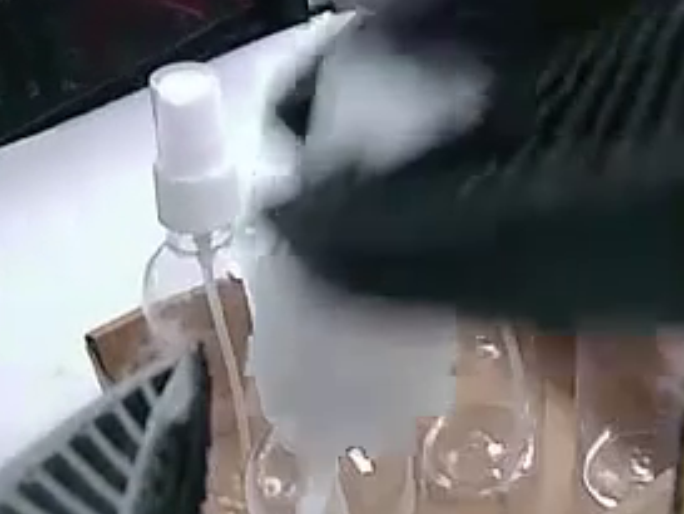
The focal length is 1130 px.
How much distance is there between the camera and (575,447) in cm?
37.0

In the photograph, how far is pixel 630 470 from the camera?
14.40 inches

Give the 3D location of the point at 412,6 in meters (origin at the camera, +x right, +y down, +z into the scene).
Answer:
(0.008, -0.029, 0.129)

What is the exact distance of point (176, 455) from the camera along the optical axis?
0.368 feet

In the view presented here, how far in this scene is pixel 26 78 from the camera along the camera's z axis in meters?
0.705

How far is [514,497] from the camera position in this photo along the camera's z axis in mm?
359

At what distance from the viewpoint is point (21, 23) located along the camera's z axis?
2.248 ft

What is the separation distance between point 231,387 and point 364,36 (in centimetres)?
22.1

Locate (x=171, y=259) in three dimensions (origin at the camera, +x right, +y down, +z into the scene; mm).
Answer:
(-48, 1, 321)

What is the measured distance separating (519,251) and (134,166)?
458 millimetres

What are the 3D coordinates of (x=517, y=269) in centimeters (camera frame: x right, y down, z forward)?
(1.5, 0.1, 9.9)

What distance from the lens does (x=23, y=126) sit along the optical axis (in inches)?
28.40

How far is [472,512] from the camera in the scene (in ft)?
1.170

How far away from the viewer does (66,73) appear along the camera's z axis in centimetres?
72.7

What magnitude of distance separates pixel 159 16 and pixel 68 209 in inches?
10.65
